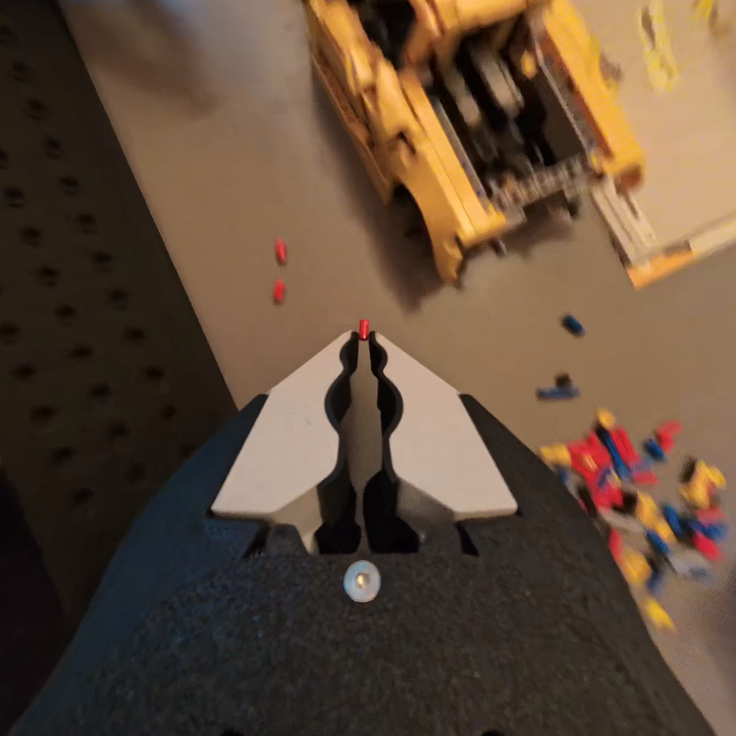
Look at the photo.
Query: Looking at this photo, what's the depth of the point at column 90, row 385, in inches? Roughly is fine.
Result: approximately 6 in
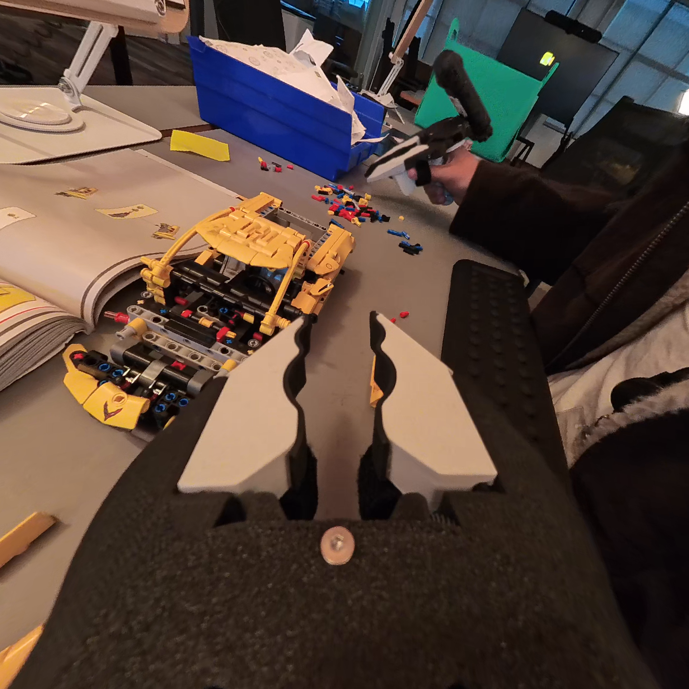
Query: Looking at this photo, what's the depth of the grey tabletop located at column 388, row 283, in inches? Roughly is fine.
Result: approximately 14 in
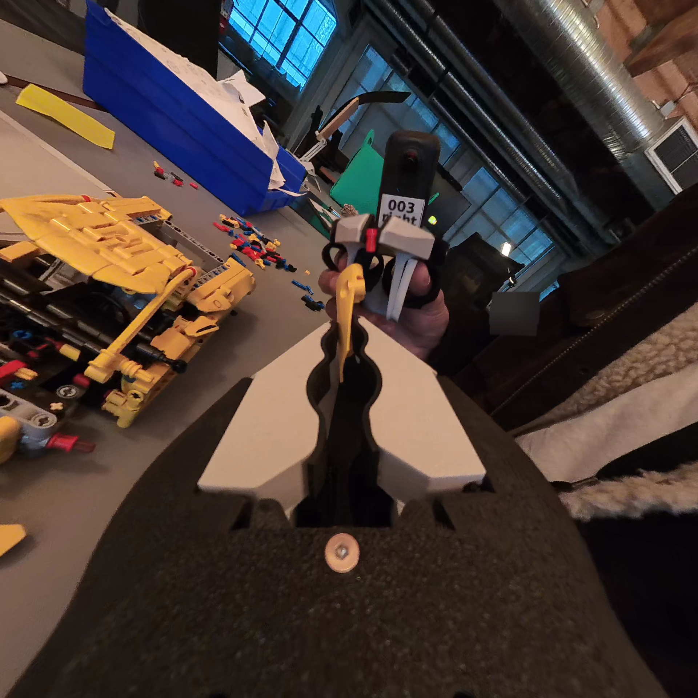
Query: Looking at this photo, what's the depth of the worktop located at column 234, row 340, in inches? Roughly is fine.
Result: approximately 10 in
